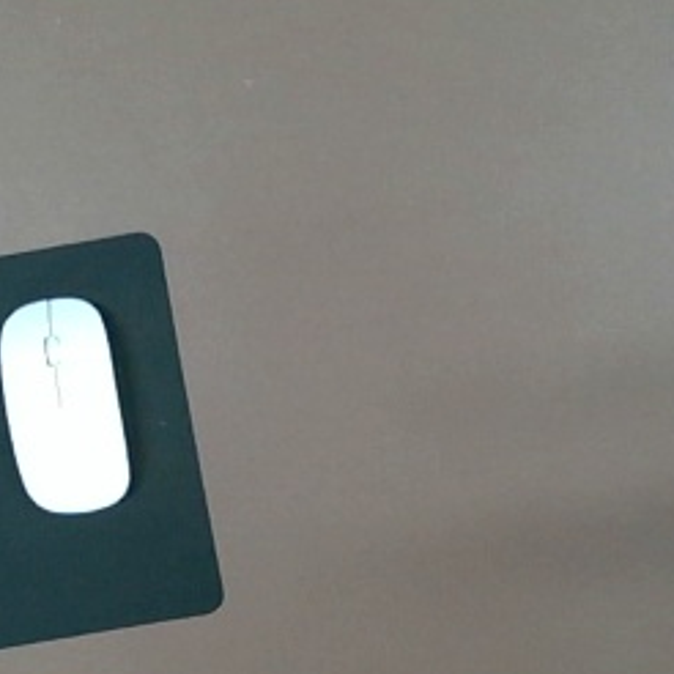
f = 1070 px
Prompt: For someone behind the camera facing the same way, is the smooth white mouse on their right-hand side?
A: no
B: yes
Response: A

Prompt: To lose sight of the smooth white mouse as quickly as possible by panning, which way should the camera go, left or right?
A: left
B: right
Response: B

